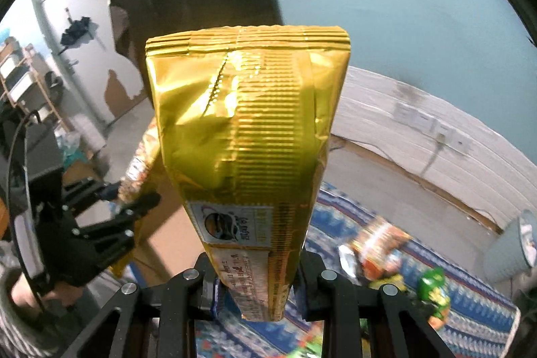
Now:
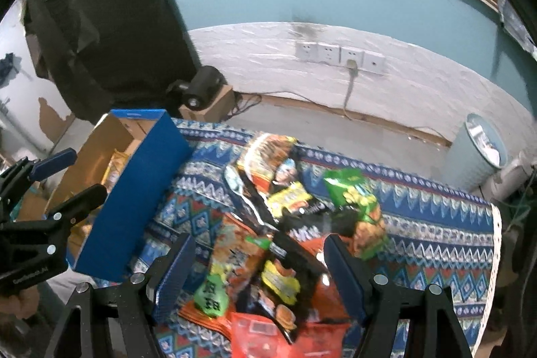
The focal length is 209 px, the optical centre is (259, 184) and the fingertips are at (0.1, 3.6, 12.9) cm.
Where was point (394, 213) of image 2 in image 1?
[452, 308]
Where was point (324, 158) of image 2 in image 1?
[420, 252]
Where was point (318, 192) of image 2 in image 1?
[407, 281]
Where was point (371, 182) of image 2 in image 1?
[446, 280]
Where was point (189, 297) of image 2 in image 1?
[279, 355]
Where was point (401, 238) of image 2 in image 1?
[449, 328]
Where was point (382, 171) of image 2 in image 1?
[455, 271]
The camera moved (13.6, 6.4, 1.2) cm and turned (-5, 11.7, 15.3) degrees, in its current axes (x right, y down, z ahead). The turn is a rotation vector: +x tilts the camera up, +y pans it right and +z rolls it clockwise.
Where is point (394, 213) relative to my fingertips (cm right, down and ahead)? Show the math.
Same point in image 1: (452, 308)
Lens distortion: too large to triangulate
Depth by eye ~ 27.0 cm
Right of the camera ~ 20.8 cm
Down from the camera ~ 4.5 cm
Offset = (right, down, depth) - fingertips = (20.8, 4.5, 27.0) - (0.1, 3.6, 12.9) = (20.7, 0.9, 14.1) cm
Would the fingertips close on that exact spot? no
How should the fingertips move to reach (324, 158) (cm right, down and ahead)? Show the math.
Same point in image 1: (420, 252)
Lens distortion: too large to triangulate
Depth by eye ~ 32.2 cm
Right of the camera ~ 10.5 cm
Down from the camera ~ -4.1 cm
Offset = (right, down, depth) - fingertips = (10.5, -4.1, 32.2) - (0.1, 3.6, 12.9) = (10.4, -7.7, 19.3) cm
Would the fingertips close on that exact spot? no
